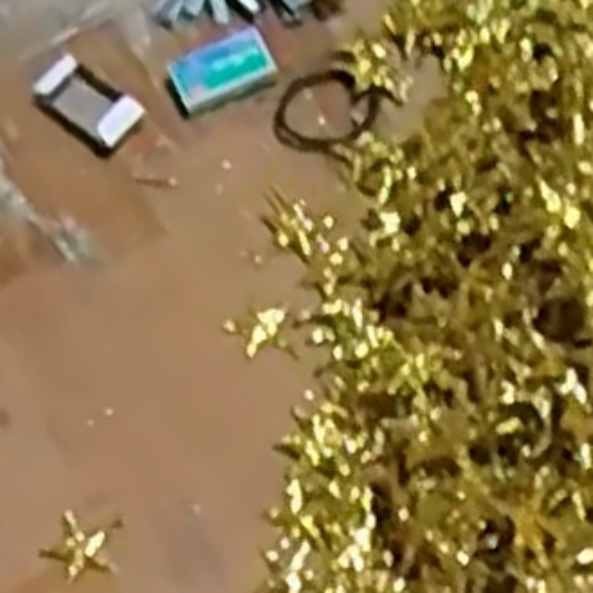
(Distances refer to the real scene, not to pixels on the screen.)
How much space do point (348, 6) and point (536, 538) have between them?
337 millimetres

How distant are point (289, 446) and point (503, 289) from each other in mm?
132

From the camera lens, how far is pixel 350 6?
2.490ft

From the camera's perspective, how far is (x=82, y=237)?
27.98 inches

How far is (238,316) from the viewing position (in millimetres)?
680

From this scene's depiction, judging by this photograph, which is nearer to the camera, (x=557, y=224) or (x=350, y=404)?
(x=557, y=224)

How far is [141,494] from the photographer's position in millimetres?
639

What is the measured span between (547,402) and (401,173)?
0.180 meters

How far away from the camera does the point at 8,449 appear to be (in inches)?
25.67

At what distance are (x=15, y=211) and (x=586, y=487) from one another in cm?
33.9

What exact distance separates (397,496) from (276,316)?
0.128 metres

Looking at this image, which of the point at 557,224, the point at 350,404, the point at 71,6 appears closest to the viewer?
the point at 557,224

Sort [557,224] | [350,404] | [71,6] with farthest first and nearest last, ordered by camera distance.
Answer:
[71,6] → [350,404] → [557,224]

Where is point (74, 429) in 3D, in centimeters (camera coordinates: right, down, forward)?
(-10.6, 6.4, 65.7)

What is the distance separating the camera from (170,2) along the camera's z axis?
76.4 centimetres

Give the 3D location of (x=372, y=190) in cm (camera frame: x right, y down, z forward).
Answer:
(3.8, -5.3, 69.5)

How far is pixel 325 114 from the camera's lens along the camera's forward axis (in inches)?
28.53

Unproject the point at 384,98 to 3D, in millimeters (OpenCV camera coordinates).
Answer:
(46, -103, 724)

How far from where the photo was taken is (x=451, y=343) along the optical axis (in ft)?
1.967

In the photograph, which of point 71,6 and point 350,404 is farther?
point 71,6

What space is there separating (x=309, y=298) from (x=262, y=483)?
0.101 meters

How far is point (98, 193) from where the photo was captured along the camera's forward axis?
720 millimetres
